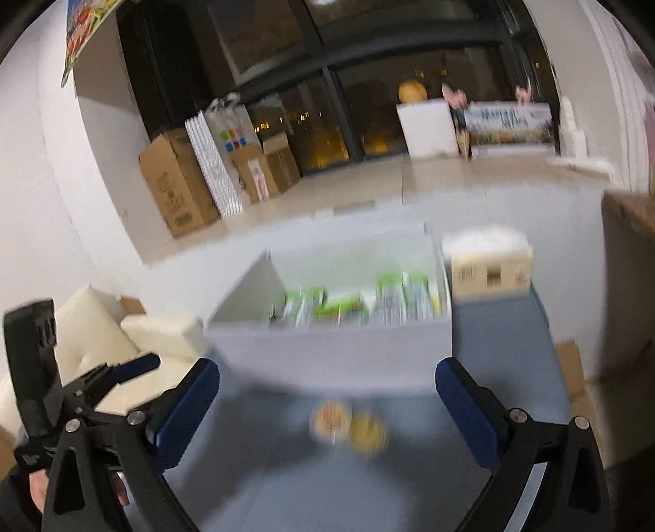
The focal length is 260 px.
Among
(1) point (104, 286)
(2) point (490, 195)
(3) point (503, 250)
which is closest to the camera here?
(3) point (503, 250)

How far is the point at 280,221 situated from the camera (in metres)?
0.574

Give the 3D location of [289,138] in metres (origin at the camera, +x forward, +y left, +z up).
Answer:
(1.010, 0.157, 0.541)

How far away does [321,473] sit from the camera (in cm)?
20.9

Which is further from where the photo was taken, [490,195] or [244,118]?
[244,118]

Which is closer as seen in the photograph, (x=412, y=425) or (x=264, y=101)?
(x=412, y=425)

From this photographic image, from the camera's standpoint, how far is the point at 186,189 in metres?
0.808

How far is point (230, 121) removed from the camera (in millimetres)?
859

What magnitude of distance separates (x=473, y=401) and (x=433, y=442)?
0.195 m

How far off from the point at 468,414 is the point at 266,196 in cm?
92.4

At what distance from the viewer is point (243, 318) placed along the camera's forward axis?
0.372 m

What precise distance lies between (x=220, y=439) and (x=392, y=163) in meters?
0.864

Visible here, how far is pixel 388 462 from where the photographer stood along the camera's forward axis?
201mm

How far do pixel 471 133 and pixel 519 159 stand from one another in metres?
0.154

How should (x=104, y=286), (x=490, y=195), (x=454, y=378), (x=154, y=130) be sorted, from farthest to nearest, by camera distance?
(x=104, y=286) > (x=154, y=130) > (x=490, y=195) > (x=454, y=378)

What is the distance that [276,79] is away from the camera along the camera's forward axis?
0.842m

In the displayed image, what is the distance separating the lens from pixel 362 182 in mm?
666

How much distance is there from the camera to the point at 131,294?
97.5 cm

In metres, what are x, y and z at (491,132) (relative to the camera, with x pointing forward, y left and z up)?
(0.568, -0.460, 0.388)

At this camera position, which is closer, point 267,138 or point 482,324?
point 482,324

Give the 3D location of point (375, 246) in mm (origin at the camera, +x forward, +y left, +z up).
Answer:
(406, -75, 30)

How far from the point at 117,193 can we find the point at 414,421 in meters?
1.085

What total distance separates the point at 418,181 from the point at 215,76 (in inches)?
44.49
